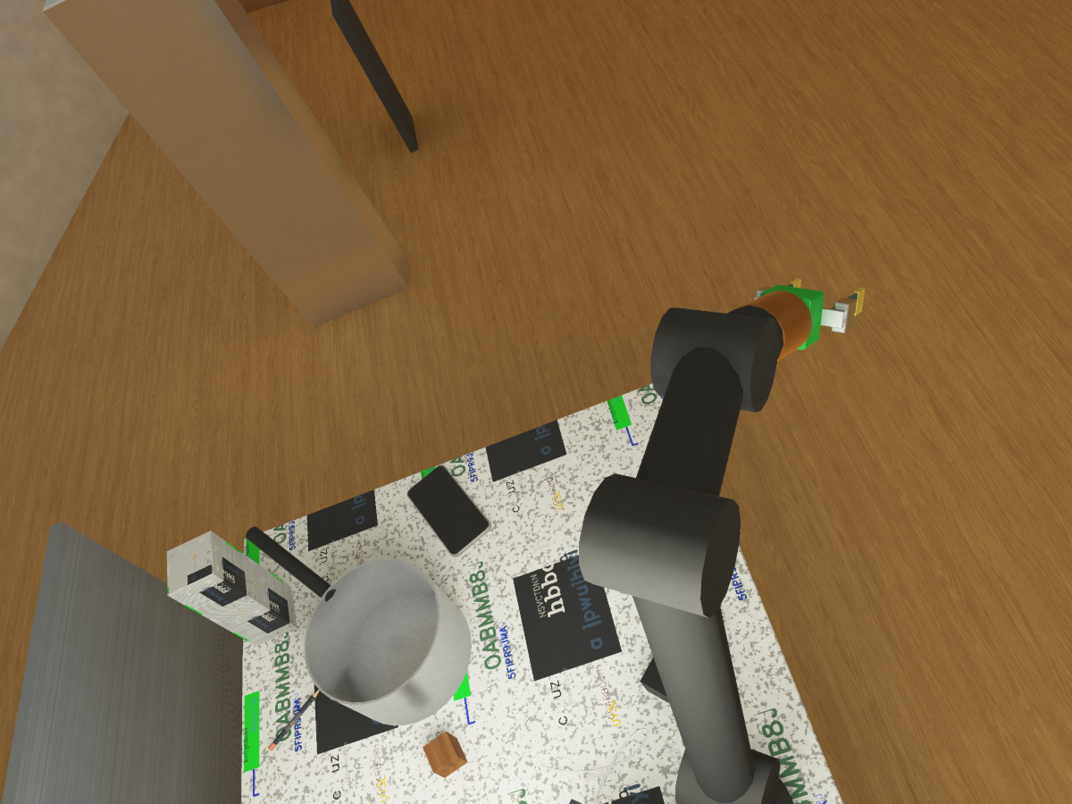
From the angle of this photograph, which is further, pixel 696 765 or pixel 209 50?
pixel 209 50

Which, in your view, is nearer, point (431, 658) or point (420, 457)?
point (431, 658)

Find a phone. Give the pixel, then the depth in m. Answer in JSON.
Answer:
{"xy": [448, 511], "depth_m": 1.342}

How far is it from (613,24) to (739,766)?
283.6 cm

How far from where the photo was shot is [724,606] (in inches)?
44.26

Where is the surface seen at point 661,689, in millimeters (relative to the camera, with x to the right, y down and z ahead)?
(153, 349, 1049)

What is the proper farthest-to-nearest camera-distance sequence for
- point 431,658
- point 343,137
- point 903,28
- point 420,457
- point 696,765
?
1. point 343,137
2. point 903,28
3. point 420,457
4. point 431,658
5. point 696,765

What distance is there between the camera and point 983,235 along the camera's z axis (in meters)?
2.06

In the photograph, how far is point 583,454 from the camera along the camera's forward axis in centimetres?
132.8

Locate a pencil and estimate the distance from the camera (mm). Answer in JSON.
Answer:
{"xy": [292, 721], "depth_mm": 1230}

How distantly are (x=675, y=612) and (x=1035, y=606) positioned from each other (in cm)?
132.8

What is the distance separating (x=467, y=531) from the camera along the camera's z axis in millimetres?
1310

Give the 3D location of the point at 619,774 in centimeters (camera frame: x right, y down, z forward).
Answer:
(10.2, 45.5, 105.1)

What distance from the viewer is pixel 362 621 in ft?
4.19

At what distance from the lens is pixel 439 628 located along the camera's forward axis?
1.12m

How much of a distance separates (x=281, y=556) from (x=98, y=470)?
1.70 meters

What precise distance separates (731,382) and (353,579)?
75.8cm

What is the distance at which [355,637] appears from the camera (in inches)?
50.11

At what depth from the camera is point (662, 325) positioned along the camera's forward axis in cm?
68.2
